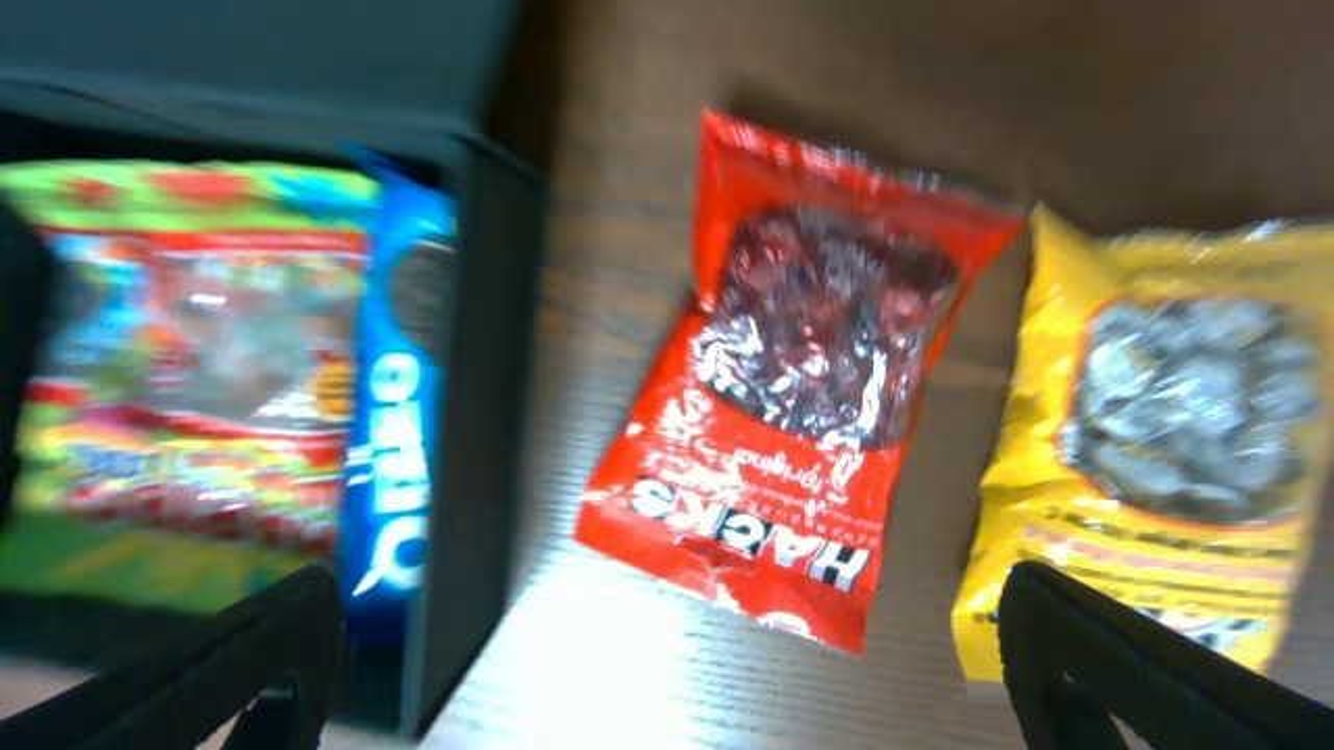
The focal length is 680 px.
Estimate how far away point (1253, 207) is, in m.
0.231
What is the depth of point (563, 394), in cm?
26.6
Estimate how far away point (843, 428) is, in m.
0.229
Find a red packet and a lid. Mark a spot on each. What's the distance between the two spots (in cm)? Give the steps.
Red packet: at (743, 480), depth ≈ 23.8 cm
Lid: at (336, 59), depth ≈ 18.3 cm
Difference in the image plane ≈ 17.0 cm
Depth difference = 23.8 − 18.3 = 5.5 cm
Distance = √(difference in the image plane² + depth difference²) = √(17.0² + 5.5²) = 17.9 cm
